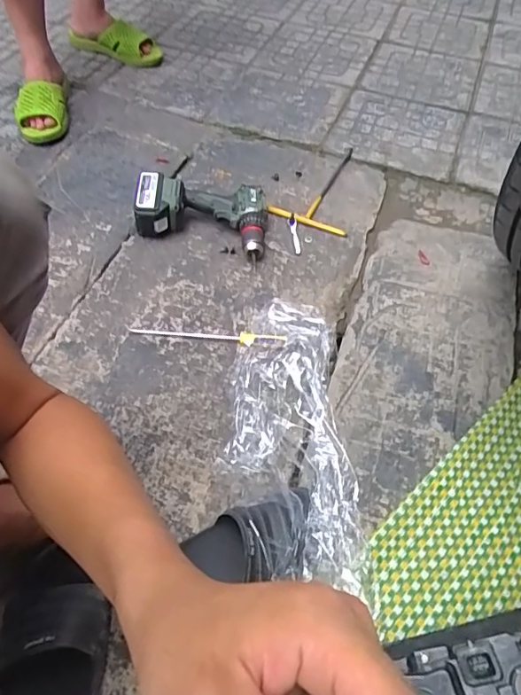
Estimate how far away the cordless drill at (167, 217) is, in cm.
95.5
